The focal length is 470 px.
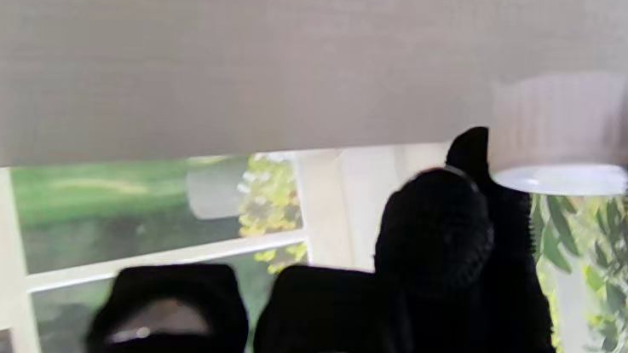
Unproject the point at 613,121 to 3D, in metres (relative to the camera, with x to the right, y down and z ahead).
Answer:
(0.049, -0.009, 0.072)

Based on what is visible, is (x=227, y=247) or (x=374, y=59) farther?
(x=227, y=247)

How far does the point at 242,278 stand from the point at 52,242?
0.474 feet

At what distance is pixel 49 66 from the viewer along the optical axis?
0.671 ft

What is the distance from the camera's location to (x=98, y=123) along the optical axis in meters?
0.283

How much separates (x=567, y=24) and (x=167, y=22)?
0.188 m

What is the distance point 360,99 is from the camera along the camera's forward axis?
0.309 m

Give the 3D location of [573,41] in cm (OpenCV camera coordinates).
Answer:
(14.6, -7.6, 25.2)

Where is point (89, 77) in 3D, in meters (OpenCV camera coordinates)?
(-0.096, -0.043, 0.221)

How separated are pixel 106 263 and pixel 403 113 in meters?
0.255

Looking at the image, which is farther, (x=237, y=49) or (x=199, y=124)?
(x=199, y=124)

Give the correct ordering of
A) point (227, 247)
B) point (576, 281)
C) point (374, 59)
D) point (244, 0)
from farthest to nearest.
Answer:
point (576, 281) → point (227, 247) → point (374, 59) → point (244, 0)

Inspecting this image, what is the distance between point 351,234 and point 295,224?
0.060 m

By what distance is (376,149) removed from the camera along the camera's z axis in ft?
1.583

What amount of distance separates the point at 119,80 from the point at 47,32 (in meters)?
0.051

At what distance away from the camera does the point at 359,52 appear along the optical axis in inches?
9.09

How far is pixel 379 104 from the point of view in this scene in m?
0.325

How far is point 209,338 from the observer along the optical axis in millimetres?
67

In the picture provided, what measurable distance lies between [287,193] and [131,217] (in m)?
0.133

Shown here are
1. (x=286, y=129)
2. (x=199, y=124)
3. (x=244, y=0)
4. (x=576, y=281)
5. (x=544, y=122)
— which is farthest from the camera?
(x=576, y=281)

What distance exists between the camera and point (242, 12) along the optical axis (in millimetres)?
181

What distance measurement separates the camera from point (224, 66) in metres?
0.228

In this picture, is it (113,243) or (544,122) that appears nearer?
(544,122)
